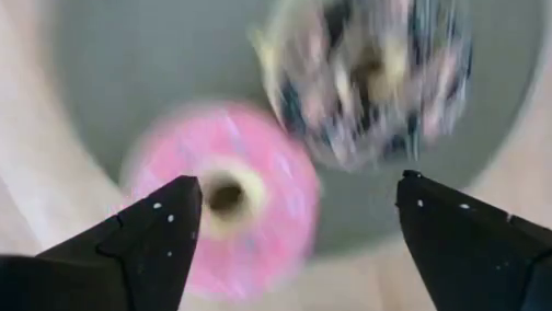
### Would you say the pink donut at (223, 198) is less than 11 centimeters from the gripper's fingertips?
yes

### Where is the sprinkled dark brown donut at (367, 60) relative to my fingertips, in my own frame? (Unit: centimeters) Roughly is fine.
3 centimeters to the right / 3 centimeters up / 5 centimeters forward

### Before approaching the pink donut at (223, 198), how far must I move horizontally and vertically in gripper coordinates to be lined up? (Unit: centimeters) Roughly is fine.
3 centimeters to the left / 3 centimeters down

